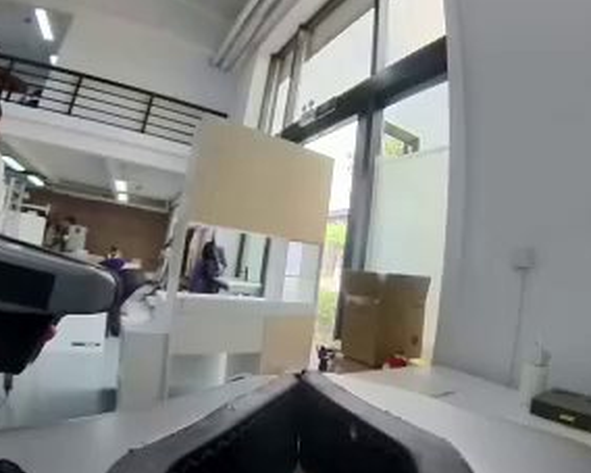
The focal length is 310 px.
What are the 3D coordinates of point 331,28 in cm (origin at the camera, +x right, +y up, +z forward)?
(47.1, 270.3, 357.4)

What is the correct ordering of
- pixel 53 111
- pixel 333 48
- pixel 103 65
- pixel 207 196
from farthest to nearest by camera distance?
pixel 103 65, pixel 53 111, pixel 333 48, pixel 207 196

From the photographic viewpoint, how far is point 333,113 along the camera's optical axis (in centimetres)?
291.3

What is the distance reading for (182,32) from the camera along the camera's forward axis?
4936 millimetres

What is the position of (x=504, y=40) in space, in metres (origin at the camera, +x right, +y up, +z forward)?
(1.030, 0.952, 1.201)

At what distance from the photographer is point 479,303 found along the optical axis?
1.223 m

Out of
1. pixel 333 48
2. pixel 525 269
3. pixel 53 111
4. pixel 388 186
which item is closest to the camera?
pixel 525 269

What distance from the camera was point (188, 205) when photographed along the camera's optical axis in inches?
66.92

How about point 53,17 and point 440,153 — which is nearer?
point 440,153

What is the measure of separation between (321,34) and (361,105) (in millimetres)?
2069

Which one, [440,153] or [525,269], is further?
[440,153]

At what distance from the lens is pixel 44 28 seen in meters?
4.063

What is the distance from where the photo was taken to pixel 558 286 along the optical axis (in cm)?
94.7

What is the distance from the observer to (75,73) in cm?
409.2

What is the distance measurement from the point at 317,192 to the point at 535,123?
4.595ft

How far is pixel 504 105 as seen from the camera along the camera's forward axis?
3.964 feet

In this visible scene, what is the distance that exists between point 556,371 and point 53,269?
54.68 inches

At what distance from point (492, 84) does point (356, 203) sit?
1331 mm

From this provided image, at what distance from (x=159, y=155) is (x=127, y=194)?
8.006ft

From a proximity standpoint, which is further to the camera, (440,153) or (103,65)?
(103,65)

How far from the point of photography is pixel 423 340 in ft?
5.396

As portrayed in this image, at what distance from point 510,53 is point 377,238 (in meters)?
1.494

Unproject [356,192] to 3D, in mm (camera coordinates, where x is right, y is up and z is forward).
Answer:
(490, 347, 2444)
